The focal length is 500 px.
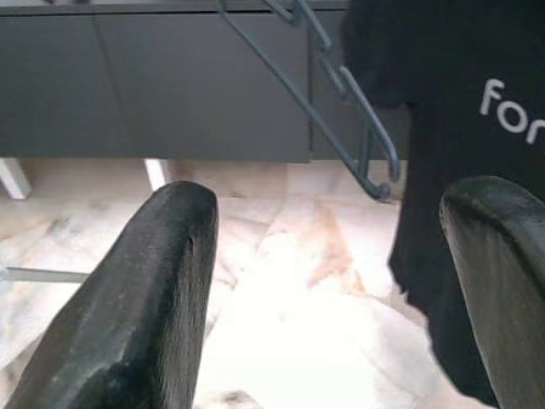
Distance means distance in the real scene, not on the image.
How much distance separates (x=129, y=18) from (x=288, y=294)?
62.6cm

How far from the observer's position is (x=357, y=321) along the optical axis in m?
1.01

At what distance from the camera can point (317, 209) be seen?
1.24m

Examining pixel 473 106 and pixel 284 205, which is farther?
pixel 284 205

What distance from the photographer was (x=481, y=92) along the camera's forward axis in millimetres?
429

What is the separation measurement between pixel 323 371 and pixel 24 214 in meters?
0.86

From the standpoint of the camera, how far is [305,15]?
1.109ft

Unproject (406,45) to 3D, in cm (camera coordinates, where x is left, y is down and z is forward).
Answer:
(-13.2, -15.8, 47.5)

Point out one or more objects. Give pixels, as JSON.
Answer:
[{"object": "grey hanger", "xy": [307, 74]}]

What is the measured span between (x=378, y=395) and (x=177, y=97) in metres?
0.67

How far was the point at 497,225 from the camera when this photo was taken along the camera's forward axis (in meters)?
0.08

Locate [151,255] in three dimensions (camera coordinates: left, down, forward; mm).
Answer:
(17, 7, 70)

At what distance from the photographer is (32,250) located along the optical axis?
1.21 metres

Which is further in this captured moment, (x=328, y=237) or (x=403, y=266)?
(x=328, y=237)

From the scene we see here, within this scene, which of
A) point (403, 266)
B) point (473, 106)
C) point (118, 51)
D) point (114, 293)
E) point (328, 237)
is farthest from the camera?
point (328, 237)

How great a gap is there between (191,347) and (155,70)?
91.9 centimetres

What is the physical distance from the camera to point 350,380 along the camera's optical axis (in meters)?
0.93

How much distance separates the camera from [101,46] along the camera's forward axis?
35.78 inches
